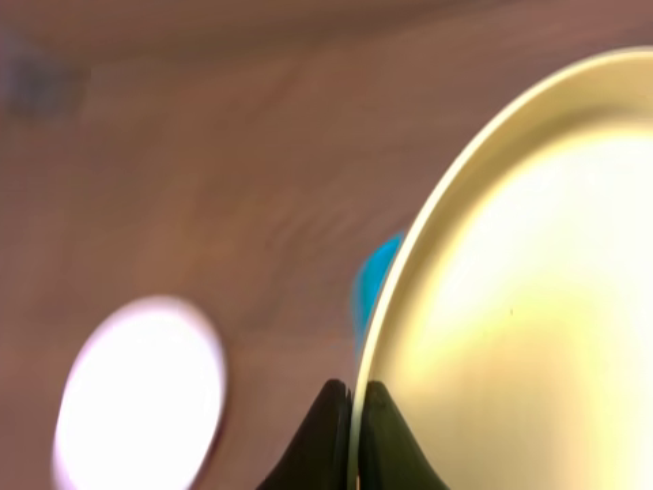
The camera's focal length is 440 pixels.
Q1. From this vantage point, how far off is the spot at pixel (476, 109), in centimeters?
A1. Roughly 43.6cm.

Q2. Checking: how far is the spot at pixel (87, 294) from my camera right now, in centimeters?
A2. Estimated at 52.4cm.

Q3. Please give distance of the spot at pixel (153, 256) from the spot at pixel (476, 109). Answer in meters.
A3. Roughly 0.385m in a straight line.

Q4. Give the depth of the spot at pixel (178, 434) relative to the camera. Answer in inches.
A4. Its depth is about 15.7in.

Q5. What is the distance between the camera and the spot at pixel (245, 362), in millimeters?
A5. Around 422mm.

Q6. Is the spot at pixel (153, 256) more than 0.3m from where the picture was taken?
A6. yes

